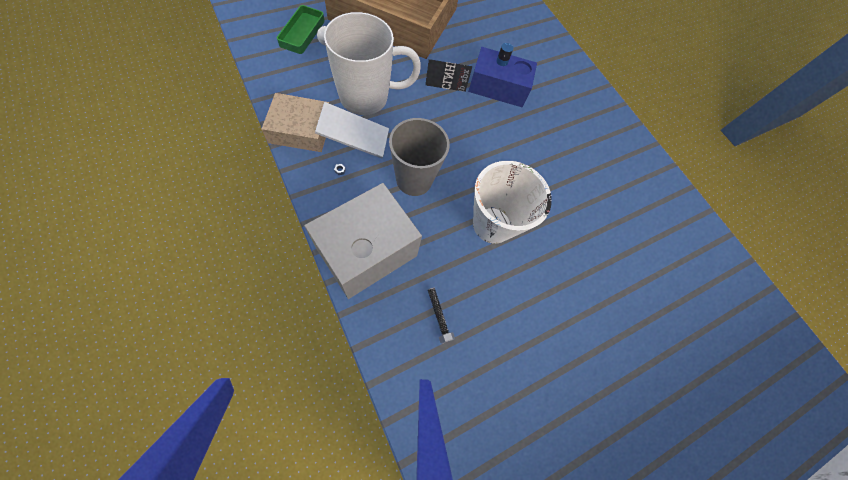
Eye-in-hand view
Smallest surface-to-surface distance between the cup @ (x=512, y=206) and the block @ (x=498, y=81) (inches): 6.9
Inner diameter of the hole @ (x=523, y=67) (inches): 1.1
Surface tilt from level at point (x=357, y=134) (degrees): 20
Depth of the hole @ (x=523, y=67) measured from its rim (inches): 0.2
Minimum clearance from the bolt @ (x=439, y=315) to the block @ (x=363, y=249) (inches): 1.7
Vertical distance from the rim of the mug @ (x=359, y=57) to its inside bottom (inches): 3.9
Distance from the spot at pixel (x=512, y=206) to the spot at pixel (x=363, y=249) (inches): 8.1
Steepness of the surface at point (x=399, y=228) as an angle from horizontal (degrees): 0
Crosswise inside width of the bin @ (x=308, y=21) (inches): 1.5
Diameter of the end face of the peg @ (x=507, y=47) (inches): 0.7
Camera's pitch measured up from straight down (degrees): 23
